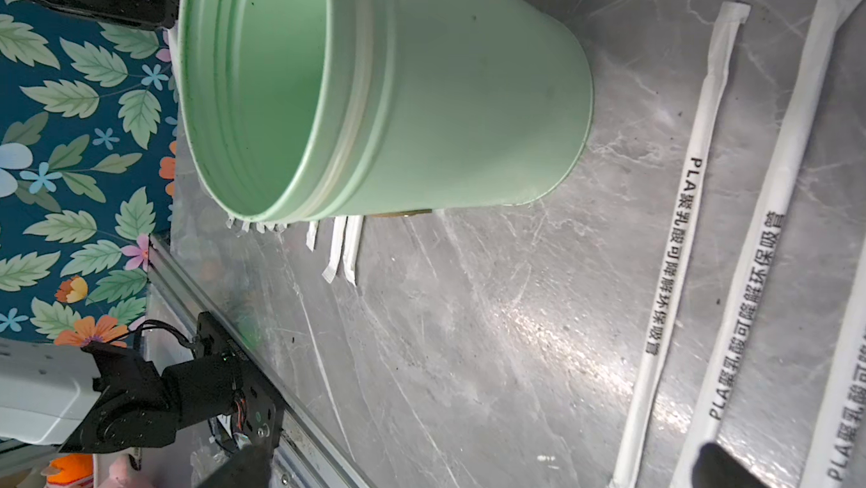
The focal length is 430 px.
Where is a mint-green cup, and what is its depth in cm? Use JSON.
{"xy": [382, 87], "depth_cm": 12.0}
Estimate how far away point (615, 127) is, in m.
0.22
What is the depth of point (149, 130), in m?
0.64
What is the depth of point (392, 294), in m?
0.33
